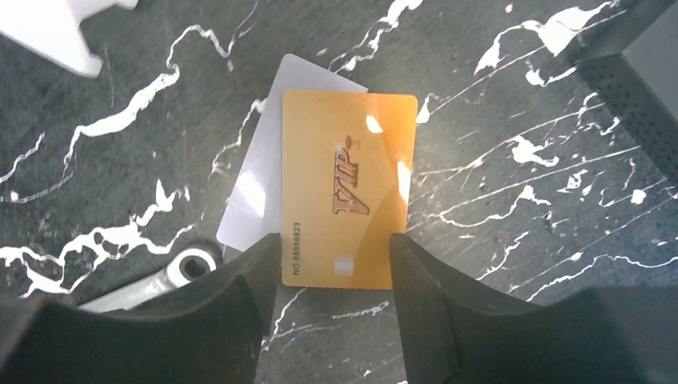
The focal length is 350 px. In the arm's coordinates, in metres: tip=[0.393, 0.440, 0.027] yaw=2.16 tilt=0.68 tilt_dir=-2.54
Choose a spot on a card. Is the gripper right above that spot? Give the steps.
Card: pixel (347, 130)
Spot straight below the gripper: (335, 239)
Gap right in the picture ≈ 0.005 m
Gap up in the picture ≈ 0.046 m
Picture right, in the arm's axes = (cos(yaw), sin(yaw)) = (cos(2.16), sin(2.16)) = (-0.556, 0.831)
Picture up, in the arm's axes = (-sin(yaw), cos(yaw)) = (-0.831, -0.556)
Move = gap right · picture right + gap up · picture up = 0.005 · (-0.556, 0.831) + 0.046 · (-0.831, -0.556) = (-0.041, -0.021) m
Target = tip + move = (0.393, 0.440) + (-0.041, -0.021) = (0.352, 0.419) m
Distance to move = √((-0.041)² + (-0.021)²) = 0.046 m
Lined up (within 0.02 m)? 0.046 ≥ 0.02, so no
